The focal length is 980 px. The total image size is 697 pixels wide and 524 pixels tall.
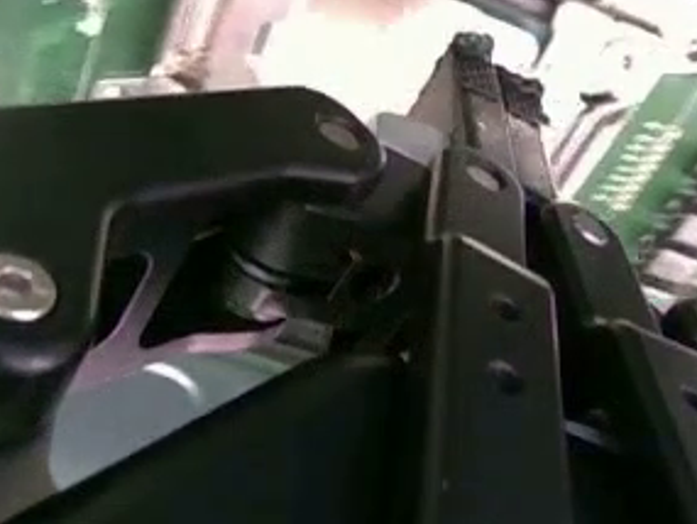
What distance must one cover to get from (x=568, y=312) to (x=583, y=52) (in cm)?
7.4

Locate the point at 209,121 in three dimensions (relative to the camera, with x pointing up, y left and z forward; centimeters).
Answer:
(1.5, 1.5, 10.3)

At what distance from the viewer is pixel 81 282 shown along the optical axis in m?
0.078

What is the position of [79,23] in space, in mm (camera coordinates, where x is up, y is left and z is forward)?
(44, 50, 179)

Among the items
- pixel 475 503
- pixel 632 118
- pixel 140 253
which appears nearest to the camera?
pixel 475 503

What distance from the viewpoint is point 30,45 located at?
0.602 feet

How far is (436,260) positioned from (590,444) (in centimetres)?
2.2

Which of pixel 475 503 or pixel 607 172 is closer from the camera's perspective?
pixel 475 503

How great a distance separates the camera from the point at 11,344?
0.070 metres

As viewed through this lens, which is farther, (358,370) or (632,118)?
(632,118)

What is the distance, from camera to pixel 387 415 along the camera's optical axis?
0.083 meters

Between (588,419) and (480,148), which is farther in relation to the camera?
(480,148)

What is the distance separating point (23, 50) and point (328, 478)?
0.449ft

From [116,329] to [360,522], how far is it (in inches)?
1.38

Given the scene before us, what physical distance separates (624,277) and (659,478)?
38 mm

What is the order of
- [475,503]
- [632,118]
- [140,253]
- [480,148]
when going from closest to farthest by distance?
[475,503] < [140,253] < [480,148] < [632,118]

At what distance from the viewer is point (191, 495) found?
0.069 m

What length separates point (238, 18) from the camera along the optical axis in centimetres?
16.7

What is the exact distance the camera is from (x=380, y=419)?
83mm

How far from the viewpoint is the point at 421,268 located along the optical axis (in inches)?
3.87

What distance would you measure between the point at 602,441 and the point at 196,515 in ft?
0.136

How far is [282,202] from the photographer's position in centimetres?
10.4

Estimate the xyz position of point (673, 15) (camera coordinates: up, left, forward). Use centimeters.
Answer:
(4.3, -5.7, 16.4)
